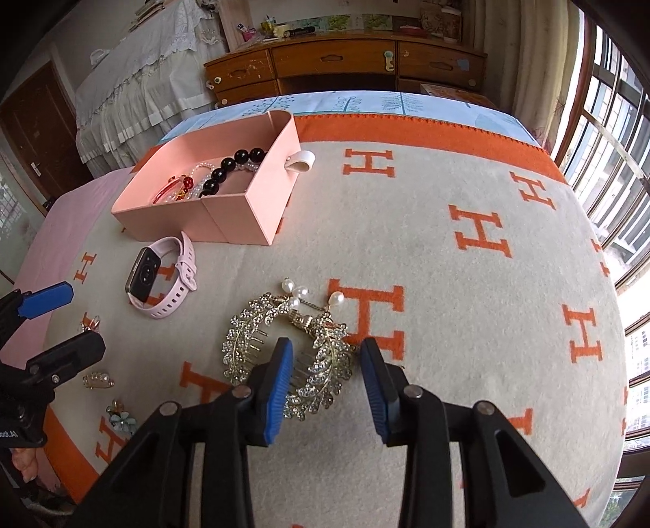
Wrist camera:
1. How far is the spot at (x=487, y=249) from me, looking through this camera?
0.149 metres
2. What's the distance from my viewpoint to the spot at (x=210, y=375)?
0.131 metres
3. Quick one: the spot at (x=191, y=135) nearer the lens than the spot at (x=269, y=195)? Answer yes or no.
no
4. From the camera, how far is the spot at (x=424, y=192)?
0.182 metres
5. Give me the direct distance from the spot at (x=191, y=135) to the spot at (x=424, y=192).
0.257 metres
6. Roughly how far is the spot at (x=269, y=195) from the spot at (x=210, y=375) in the actual scene?
0.122 metres
7. The spot at (x=440, y=251) is how far from the camera?
0.153 metres
